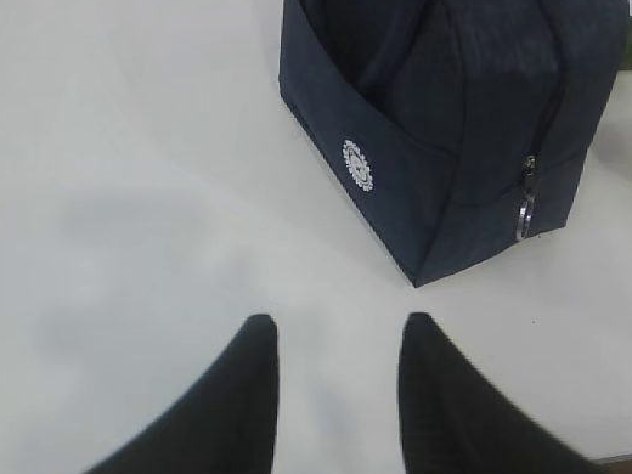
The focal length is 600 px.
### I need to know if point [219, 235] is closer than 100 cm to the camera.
Yep.

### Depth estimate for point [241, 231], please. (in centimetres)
Its depth is about 42.3 cm.

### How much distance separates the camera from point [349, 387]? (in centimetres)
Somewhere near 36.4 cm.

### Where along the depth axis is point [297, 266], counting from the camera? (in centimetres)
40.8 cm or so.

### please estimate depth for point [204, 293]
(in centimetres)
Its depth is about 39.7 cm.

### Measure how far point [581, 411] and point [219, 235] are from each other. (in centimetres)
Roughly 25.4 cm.

